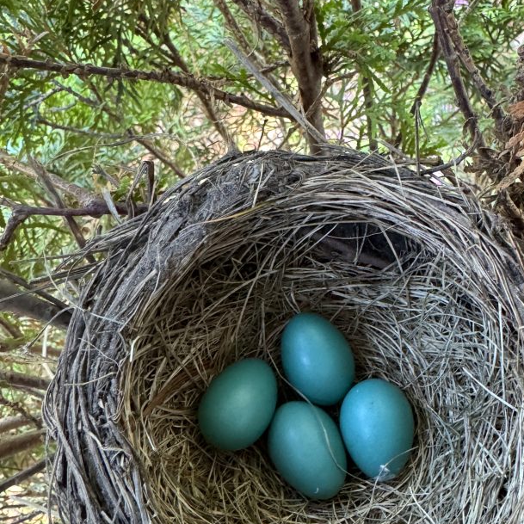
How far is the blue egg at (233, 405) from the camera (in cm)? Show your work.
Edge pixels: (238, 361), (238, 451)
True span ≈ 2.4 cm
Apparent span = 451 - 361 = 90 px
Focal length ≈ 610 px
Depth = focal length · true span / apparent span = 610 · 2.4 / 90 = 16.3 cm
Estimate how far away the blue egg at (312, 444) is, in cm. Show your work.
Edge pixels: (307, 402), (307, 497)
True span ≈ 2.6 cm
Apparent span = 497 - 402 = 95 px
Depth = focal length · true span / apparent span = 610 · 2.6 / 95 = 16.7 cm
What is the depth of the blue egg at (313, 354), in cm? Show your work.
Edge pixels: (317, 315), (317, 406)
True span ≈ 2.6 cm
Apparent span = 406 - 315 = 91 px
Depth = focal length · true span / apparent span = 610 · 2.6 / 91 = 17.4 cm
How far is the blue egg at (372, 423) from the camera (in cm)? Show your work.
Edge pixels: (377, 378), (378, 481)
True span ≈ 2.9 cm
Apparent span = √((378 - 377)² + (481 - 378)²) = 103 px
Depth = focal length · true span / apparent span = 610 · 2.9 / 103 = 17.2 cm
